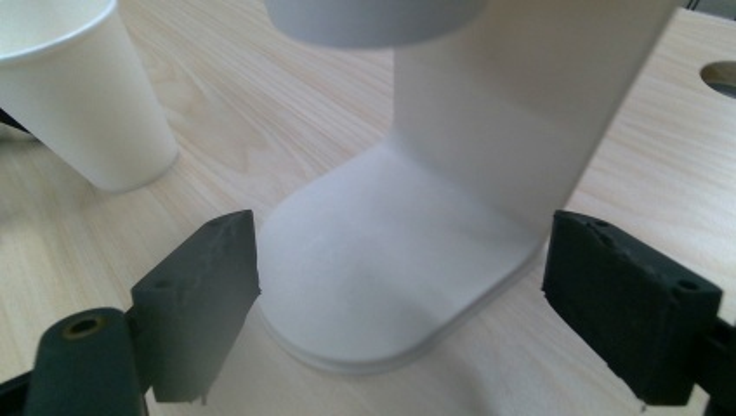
Which is farther away in this picture, the spot at pixel [195, 39] or the spot at pixel [268, 219]?
the spot at pixel [195, 39]

Out of the spot at pixel [33, 70] and the spot at pixel [552, 91], which one is the farther away?
the spot at pixel [33, 70]

From this vantage point, how far off is the spot at pixel [188, 115] in centimetres? No need to be exact. Spell it out.
twenty-seven centimetres

How far away from the viewer does the spot at pixel [332, 214] sit in centimetres? No need to be exact. Spell it out.
nineteen centimetres

